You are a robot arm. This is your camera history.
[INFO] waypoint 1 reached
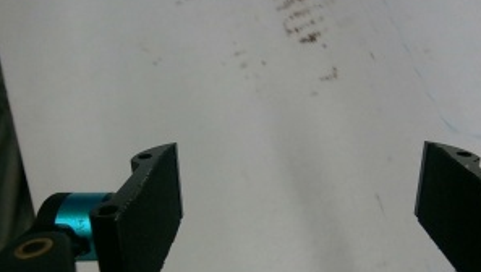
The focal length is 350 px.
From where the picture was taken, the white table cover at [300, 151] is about 24.6 centimeters away.
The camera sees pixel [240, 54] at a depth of 26.8 centimeters.
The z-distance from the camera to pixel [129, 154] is 26.6 centimeters.
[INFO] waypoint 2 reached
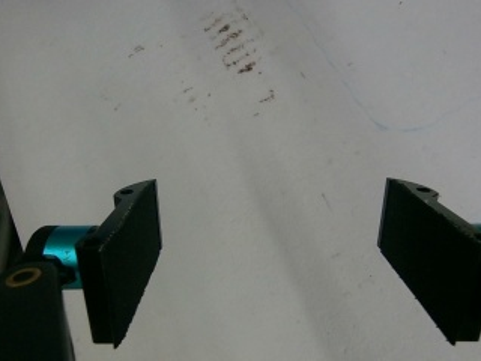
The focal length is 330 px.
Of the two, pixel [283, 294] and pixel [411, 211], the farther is pixel [283, 294].
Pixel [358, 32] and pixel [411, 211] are 23.2 centimeters apart.
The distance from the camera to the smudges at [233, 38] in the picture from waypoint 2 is 28.6 centimeters.
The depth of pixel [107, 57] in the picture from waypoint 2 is 29.9 centimeters.
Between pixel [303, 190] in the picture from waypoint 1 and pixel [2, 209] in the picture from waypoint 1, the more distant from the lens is pixel [2, 209] in the picture from waypoint 1.
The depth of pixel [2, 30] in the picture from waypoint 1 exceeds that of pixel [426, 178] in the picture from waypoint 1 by 21.1 centimeters.
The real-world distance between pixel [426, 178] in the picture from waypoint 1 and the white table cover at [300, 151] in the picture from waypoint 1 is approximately 15.0 centimeters.
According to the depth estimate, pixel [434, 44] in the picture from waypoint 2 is 26.1 centimeters from the camera.
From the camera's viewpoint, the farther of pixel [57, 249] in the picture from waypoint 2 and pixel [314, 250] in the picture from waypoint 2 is pixel [314, 250] in the picture from waypoint 2.
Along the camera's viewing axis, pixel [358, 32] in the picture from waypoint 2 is 27.2 centimeters out.
